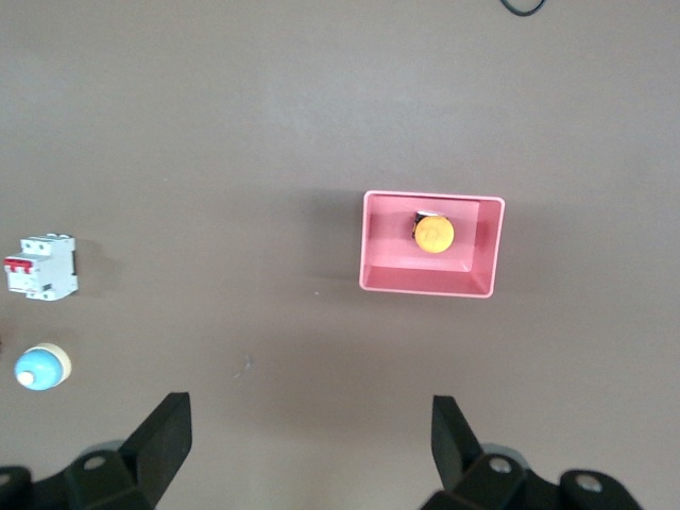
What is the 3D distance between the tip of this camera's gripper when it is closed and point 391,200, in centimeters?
35.9

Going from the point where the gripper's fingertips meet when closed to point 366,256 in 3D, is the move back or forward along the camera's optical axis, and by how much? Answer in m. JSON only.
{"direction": "forward", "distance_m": 0.296}

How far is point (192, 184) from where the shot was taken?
51.0cm

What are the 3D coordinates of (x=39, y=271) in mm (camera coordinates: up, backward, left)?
(-18, -490, 365)

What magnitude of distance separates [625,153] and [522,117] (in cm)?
12.5

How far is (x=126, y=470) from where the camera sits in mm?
109

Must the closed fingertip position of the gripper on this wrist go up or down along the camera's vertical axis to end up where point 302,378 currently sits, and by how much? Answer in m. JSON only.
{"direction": "down", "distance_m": 0.106}

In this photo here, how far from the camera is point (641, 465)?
550 millimetres

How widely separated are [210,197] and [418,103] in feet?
0.897

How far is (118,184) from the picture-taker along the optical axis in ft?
1.696

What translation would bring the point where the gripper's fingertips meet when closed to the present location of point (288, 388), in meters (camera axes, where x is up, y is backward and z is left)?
(-0.121, -0.400, 0.064)

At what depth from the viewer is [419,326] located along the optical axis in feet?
1.738

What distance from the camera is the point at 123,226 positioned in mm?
529

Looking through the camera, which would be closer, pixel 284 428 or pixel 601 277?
pixel 601 277

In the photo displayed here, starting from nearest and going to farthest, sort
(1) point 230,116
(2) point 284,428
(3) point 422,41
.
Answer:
(3) point 422,41 < (1) point 230,116 < (2) point 284,428

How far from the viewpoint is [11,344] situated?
583 mm

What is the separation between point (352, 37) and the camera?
1.503 feet

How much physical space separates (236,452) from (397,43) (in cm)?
58.2

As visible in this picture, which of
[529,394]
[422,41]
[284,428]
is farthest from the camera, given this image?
[284,428]

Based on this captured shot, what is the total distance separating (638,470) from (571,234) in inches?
13.60

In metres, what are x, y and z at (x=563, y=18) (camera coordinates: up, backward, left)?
(0.256, -0.437, -0.237)

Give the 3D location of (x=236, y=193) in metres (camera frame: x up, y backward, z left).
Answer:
(0.078, -0.509, 0.132)

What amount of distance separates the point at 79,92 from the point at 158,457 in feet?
1.725

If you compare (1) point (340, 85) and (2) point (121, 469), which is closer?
(2) point (121, 469)

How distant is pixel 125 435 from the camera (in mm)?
604

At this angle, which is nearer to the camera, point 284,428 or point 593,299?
point 593,299

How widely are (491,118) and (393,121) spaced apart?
0.111 m
